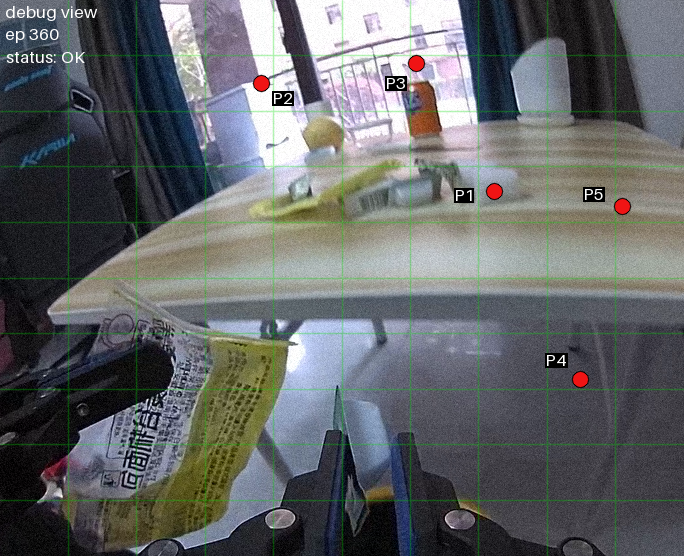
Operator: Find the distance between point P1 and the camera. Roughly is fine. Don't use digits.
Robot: Twenty-six centimetres
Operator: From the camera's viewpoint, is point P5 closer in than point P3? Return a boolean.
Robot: True
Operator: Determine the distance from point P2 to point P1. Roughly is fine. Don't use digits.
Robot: Two hundred thirty-five centimetres
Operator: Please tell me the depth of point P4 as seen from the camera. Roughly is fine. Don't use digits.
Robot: Seventy centimetres
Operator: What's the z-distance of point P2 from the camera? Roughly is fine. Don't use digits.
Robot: Two hundred nineteen centimetres
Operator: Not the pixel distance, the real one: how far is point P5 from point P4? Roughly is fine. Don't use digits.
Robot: Sixty-four centimetres
